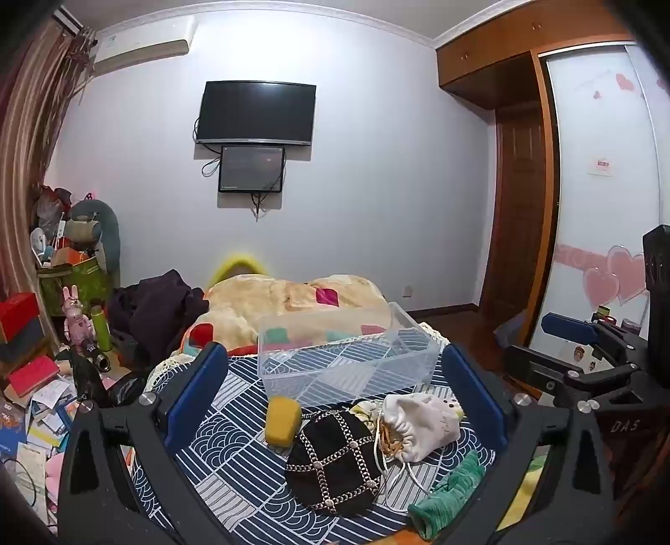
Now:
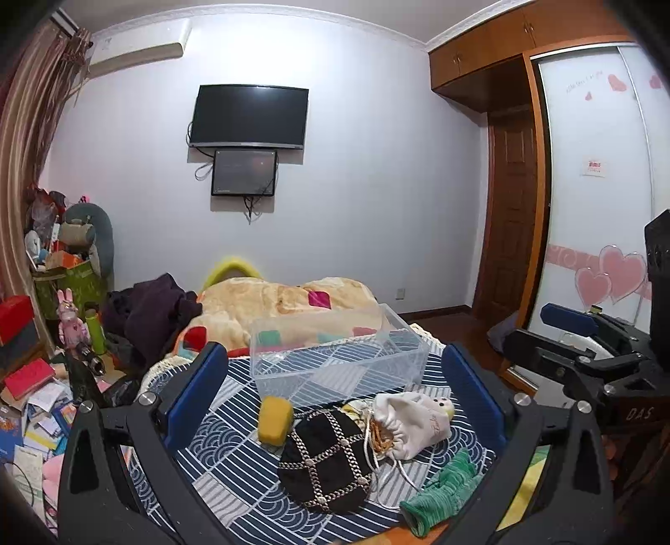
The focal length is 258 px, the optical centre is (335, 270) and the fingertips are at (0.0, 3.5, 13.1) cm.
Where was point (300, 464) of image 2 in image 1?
[308, 466]
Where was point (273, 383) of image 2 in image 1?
[280, 382]
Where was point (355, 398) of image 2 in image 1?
[364, 398]
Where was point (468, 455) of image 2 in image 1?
[477, 458]
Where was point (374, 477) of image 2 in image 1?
[383, 479]
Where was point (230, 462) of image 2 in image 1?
[236, 463]
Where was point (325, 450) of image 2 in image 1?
[333, 452]
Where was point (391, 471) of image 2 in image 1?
[400, 473]
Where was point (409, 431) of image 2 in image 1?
[419, 433]
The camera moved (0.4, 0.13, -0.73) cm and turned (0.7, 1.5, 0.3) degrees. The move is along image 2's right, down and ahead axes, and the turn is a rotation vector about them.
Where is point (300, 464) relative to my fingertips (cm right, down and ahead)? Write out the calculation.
Match in image 1: (308, 466)
Lens distortion: too large to triangulate
Depth ≈ 20.0 cm
Right of the camera ≈ -3.5 cm
Down from the camera ≈ 19.0 cm
From the fingertips = (right, down, depth) - fingertips = (-3.5, 19.0, 20.0) - (0.0, 3.5, 13.1) = (-3.5, 15.5, 6.9) cm
Would closing now pinch that exact spot? no
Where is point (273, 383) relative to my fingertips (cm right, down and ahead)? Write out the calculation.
Match in image 1: (280, 382)
Lens distortion: small
Corrected for the turn = (280, 382) rotated by (-0.7, -1.5, -0.3) degrees = (273, 387)
Shift in y = 387 - 383 = 4 px, too small to triangulate
Depth ≈ 29.7 cm
Right of the camera ≈ -7.8 cm
Down from the camera ≈ 14.2 cm
From the fingertips = (right, down, depth) - fingertips = (-7.8, 14.2, 29.7) - (0.0, 3.5, 13.1) = (-7.8, 10.7, 16.6) cm
Would closing now pinch that exact spot? no
